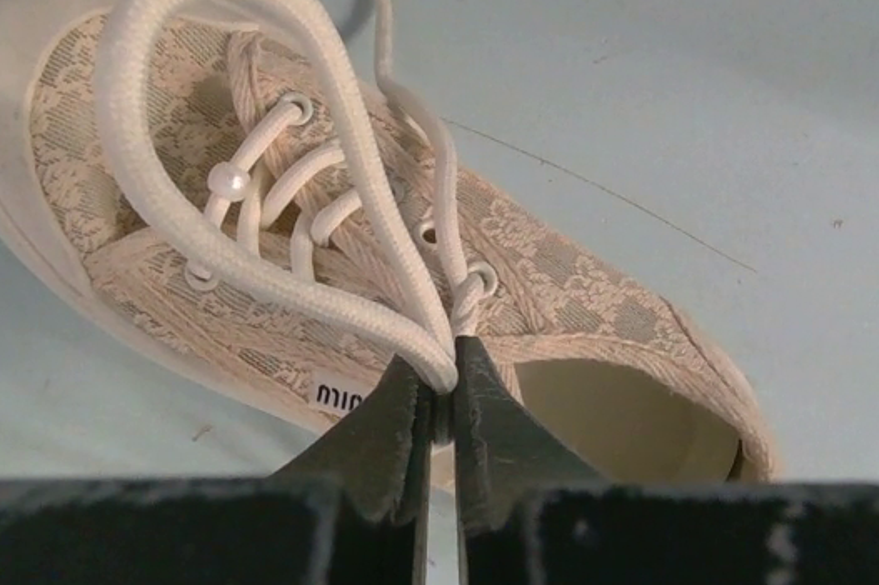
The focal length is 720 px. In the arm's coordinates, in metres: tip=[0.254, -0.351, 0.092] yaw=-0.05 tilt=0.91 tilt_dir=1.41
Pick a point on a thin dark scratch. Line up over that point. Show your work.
Thin dark scratch: at (684, 232)
Going straight down, the gripper lands at: (412, 322)
Error right in the image ≈ 0.094 m
Error up in the image ≈ 0.030 m
Image right, in the arm's axes = (cos(yaw), sin(yaw)) = (cos(-0.05), sin(-0.05)) = (0.999, -0.050)
Image up, in the arm's axes = (-sin(yaw), cos(yaw)) = (0.050, 0.999)
Move = error right · image right + error up · image up = 0.094 · (0.999, -0.050) + 0.030 · (0.050, 0.999) = (0.095, 0.025) m
Goal = tip + move = (0.254, -0.351) + (0.095, 0.025) = (0.349, -0.326) m
Length of the move = √(0.095² + 0.025²) = 0.098 m
Lined up already (within 0.02 m)? 0.098 ≥ 0.02, so no
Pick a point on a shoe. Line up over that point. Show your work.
Shoe: at (229, 194)
Going straight down, the gripper lands at: (412, 322)
Error right in the image ≈ -0.048 m
Error up in the image ≈ 0.034 m
Image right, in the arm's axes = (cos(yaw), sin(yaw)) = (cos(-0.05), sin(-0.05)) = (0.999, -0.050)
Image up, in the arm's axes = (-sin(yaw), cos(yaw)) = (0.050, 0.999)
Move = error right · image right + error up · image up = -0.048 · (0.999, -0.050) + 0.034 · (0.050, 0.999) = (-0.046, 0.036) m
Goal = tip + move = (0.254, -0.351) + (-0.046, 0.036) = (0.208, -0.315) m
Length of the move = √((-0.046)² + 0.036²) = 0.058 m
Lined up already (within 0.02 m)? 0.058 ≥ 0.02, so no
